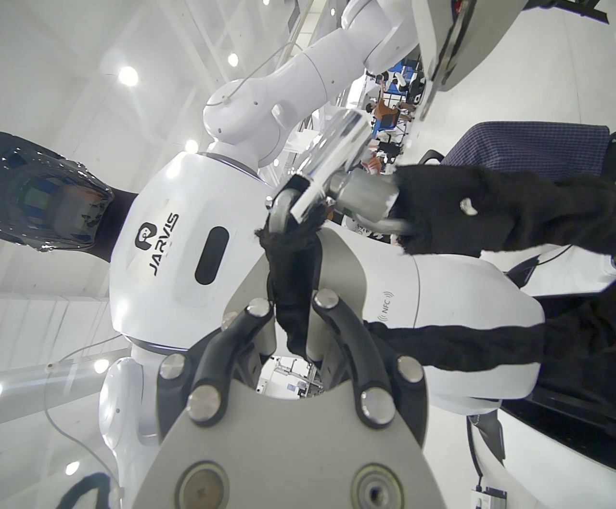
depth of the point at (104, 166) Roughly 309.2 cm.
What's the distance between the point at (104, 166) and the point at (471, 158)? Roughly 408.2 cm.
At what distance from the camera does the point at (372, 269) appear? Roughly 30.7 cm.
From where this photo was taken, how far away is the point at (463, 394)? Roughly 27.9 cm.
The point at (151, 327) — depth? Roughly 26.7 cm.
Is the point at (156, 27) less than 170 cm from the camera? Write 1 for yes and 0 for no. 0
